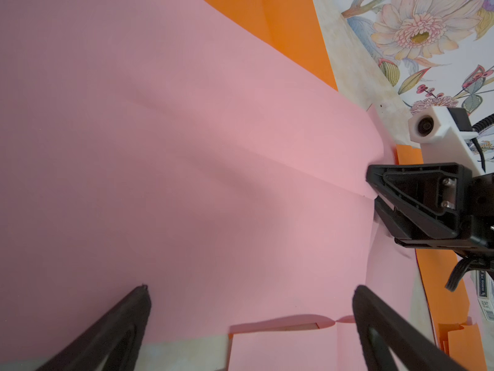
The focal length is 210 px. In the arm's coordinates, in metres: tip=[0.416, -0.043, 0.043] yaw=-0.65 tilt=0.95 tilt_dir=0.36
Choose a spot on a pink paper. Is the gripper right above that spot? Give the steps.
Pink paper: at (163, 160)
Spot straight below the gripper: (218, 287)
Offset right in the picture ~ -0.038 m
Offset up in the picture ~ 0.065 m
Picture right, in the arm's axes = (cos(yaw), sin(yaw)) = (cos(-0.65), sin(-0.65)) = (0.796, -0.605)
Picture up, in the arm's axes = (-sin(yaw), cos(yaw)) = (0.605, 0.796)
Move = offset right * picture right + offset up * picture up = -0.038 * (0.796, -0.605) + 0.065 * (0.605, 0.796) = (0.009, 0.075) m
Goal = tip + move = (0.416, -0.043) + (0.009, 0.075) = (0.425, 0.032) m
Length of the move = sqrt(0.009**2 + 0.075**2) = 0.076 m
Lined up (within 0.02 m)? 0.076 >= 0.02, so no
